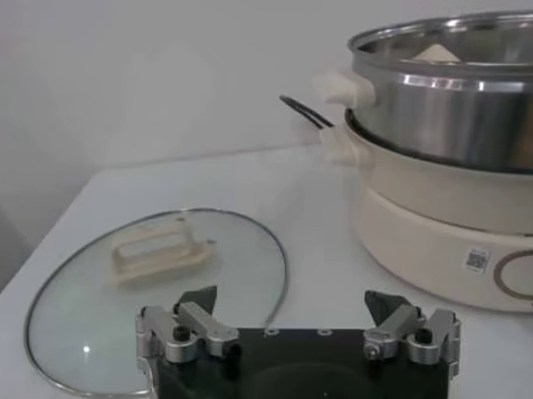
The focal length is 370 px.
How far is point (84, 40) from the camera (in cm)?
57.7
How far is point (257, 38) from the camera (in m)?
0.595
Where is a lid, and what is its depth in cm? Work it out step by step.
Position in the image: (179, 252)
Edges: (34, 366), (269, 231)
Size in pixels = √((269 - 34)² + (366 - 231)²) = 271 px
Physical size ≈ 27.3 cm
Depth = focal length × physical size / size in pixels = 370 × 27.3 / 271 = 37.3 cm
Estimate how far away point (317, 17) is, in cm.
58.5
